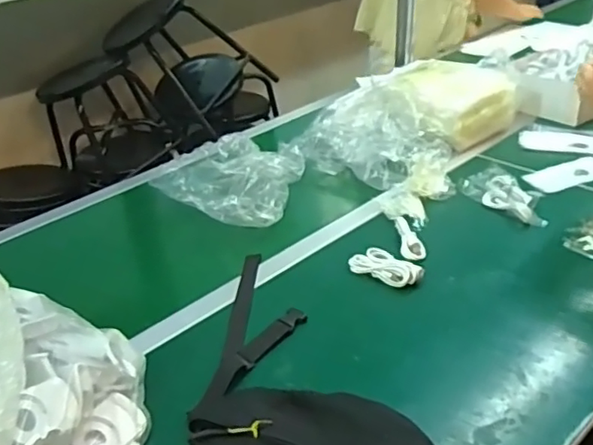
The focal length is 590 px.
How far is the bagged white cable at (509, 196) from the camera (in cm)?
106.3
